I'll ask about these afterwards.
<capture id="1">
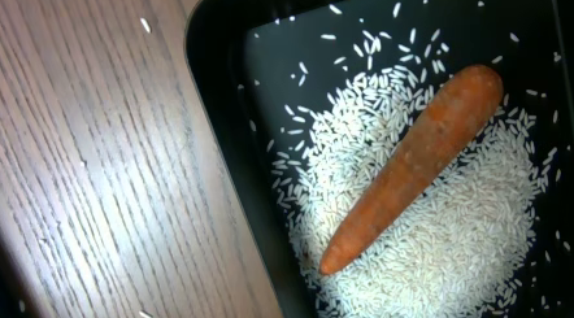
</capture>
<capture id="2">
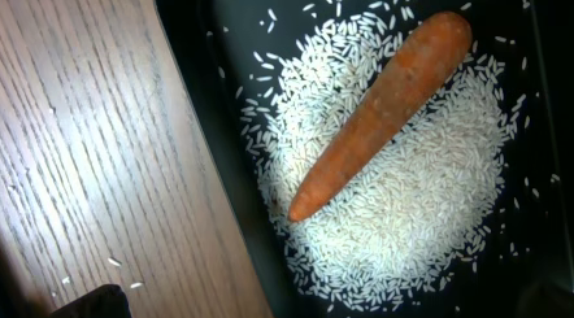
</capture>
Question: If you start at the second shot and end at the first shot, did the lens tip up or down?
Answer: Up.

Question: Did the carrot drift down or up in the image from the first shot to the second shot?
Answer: Up.

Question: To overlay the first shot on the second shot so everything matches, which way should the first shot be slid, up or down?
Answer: Up.

